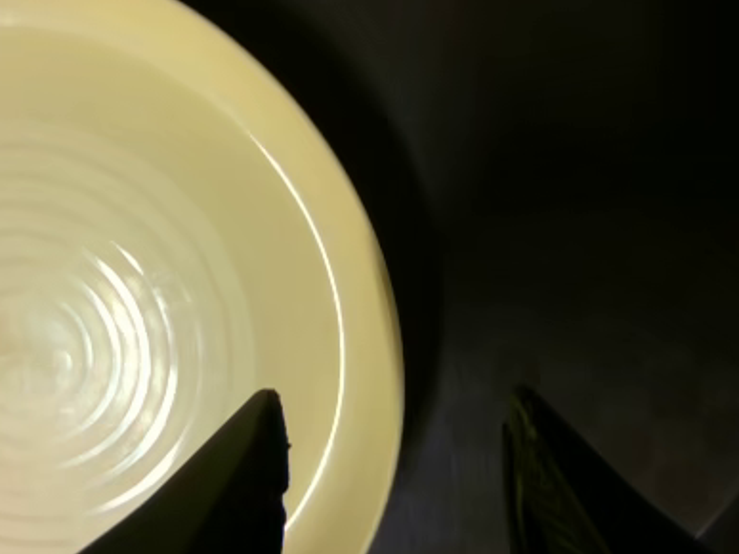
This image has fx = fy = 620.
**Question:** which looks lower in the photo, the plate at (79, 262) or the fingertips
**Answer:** the fingertips

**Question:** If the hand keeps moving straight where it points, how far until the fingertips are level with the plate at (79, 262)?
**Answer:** 6 cm

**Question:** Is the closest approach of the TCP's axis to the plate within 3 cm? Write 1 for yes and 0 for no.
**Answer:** 0

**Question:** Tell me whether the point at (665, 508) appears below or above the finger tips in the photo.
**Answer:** below

